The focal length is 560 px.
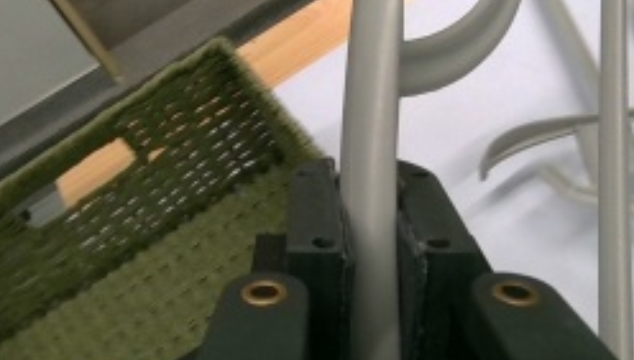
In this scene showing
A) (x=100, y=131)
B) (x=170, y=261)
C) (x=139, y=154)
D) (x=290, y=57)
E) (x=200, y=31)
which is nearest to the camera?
(x=100, y=131)

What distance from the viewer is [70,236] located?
0.363m

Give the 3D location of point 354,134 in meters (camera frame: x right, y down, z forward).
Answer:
(0.006, -0.008, 0.091)

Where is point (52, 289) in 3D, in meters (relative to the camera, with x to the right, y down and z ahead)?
(-0.183, 0.076, 0.379)

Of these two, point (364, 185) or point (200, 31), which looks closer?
point (364, 185)

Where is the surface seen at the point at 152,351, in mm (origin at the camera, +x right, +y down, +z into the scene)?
(-105, 109, 351)

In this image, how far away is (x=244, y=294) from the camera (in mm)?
73

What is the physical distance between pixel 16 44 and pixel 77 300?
1147mm

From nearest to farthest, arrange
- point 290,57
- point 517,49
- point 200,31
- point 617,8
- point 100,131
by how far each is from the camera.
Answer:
point 617,8 < point 100,131 < point 517,49 < point 290,57 < point 200,31

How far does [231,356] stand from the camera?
62 mm

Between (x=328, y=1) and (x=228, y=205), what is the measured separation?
0.251m

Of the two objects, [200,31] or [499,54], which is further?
[200,31]

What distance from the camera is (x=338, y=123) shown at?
1.409 feet

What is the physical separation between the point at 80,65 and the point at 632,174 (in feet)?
4.561

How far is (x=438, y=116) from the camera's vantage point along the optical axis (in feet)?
1.353

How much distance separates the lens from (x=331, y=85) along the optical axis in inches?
17.93

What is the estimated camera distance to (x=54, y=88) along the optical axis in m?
1.425

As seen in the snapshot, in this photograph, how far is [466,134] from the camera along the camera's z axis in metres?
0.397

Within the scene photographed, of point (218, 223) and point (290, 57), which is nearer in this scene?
point (218, 223)

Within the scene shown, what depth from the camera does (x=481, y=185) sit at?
0.372 m

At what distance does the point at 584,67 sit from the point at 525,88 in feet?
0.141

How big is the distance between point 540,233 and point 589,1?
0.215 metres
